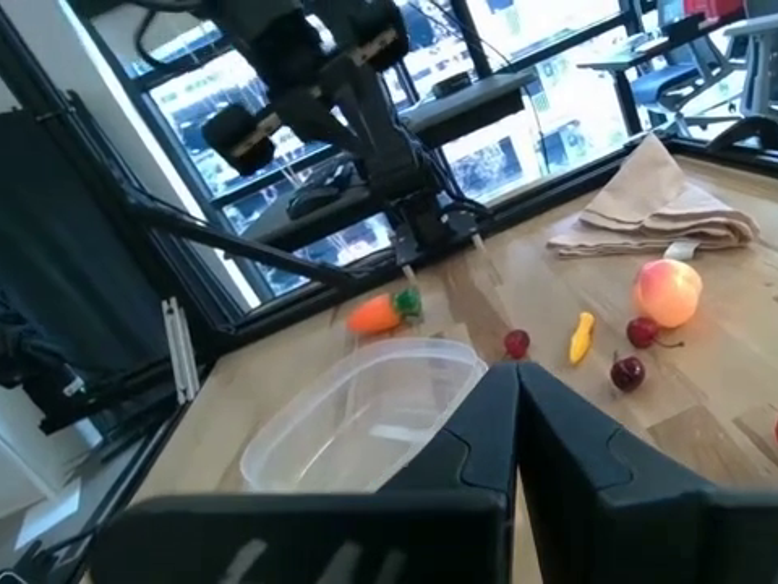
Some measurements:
Input: Which way, and how far, should the hand shift sideways to be centered on the yellow pepper?
Output: 8.3 centimetres right, more or less.
Input: How far forward until the jaws are level with the berry at <516, 341>?
Output: The berry at <516, 341> is 30.6 centimetres ahead.
Input: How much further along its pointing direction must the tool tip go to reach the level of the yellow pepper?
Output: That'd be 29.4 centimetres.
